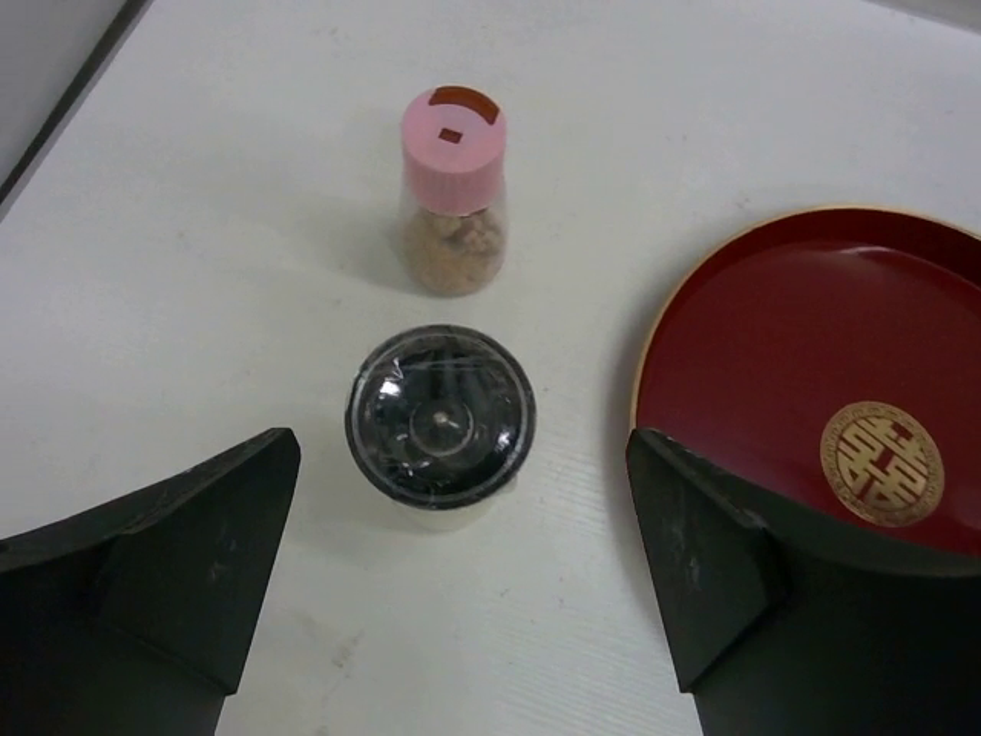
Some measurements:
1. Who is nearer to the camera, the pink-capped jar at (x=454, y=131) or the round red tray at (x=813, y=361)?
The pink-capped jar.
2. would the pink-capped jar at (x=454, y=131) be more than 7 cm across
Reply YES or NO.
NO.
